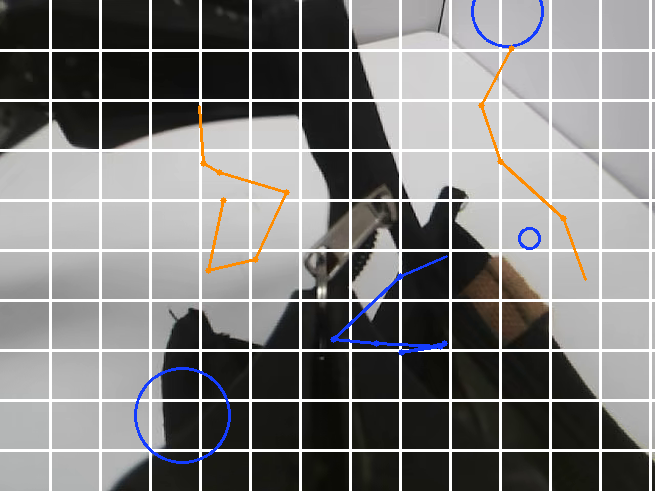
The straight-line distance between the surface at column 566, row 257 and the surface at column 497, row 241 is 5.5 centimeters.
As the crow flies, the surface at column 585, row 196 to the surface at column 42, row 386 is 46.9 centimeters.
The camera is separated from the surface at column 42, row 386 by 34.3 centimeters.
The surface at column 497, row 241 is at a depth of 42.7 centimeters.
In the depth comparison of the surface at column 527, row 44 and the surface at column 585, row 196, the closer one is the surface at column 585, row 196.
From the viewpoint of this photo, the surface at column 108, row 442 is 31.9 centimeters away.
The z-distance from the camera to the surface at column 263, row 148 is 50.5 centimeters.
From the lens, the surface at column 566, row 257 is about 41.8 centimeters away.
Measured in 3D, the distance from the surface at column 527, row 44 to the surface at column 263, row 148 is 30.7 centimeters.
